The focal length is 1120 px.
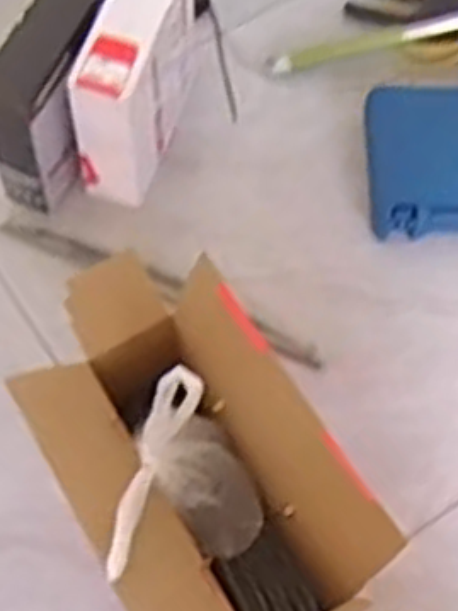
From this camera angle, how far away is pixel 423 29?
166.4cm

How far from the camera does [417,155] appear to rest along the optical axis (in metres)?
1.523

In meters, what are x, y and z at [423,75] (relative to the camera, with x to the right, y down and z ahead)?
(0.291, -0.345, 1.675)

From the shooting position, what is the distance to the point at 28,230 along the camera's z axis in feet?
5.137

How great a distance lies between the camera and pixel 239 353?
3.621 feet

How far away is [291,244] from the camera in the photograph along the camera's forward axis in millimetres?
1532

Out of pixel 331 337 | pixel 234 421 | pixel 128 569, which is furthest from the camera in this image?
pixel 331 337

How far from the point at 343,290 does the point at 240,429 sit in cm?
40.5

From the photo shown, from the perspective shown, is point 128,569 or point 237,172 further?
point 237,172

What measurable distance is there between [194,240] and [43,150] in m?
0.249

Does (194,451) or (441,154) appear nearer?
(194,451)

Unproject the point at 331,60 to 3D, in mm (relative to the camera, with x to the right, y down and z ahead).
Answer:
(156, -373, 1701)

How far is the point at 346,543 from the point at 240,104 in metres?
0.782

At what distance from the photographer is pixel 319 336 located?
1.489 m

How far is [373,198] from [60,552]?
0.627 metres

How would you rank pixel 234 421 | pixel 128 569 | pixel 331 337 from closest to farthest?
pixel 128 569 → pixel 234 421 → pixel 331 337

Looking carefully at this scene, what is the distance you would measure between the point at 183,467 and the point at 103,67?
0.527 meters

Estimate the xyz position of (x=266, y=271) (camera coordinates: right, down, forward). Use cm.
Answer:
(5.1, -4.6, 151.8)

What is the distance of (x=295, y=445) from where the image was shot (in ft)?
3.522

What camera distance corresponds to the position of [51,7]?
139.4cm

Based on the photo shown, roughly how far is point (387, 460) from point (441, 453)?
0.084m

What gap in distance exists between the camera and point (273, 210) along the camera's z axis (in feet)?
5.098

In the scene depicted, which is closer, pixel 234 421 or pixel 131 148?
pixel 234 421
